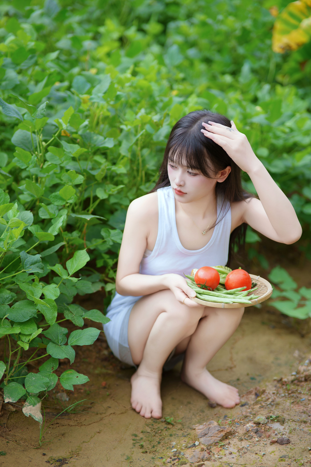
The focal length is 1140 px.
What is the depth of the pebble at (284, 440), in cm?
312.8
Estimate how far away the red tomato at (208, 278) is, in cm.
317.4
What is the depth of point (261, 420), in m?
3.217
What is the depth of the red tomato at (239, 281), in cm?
319.6
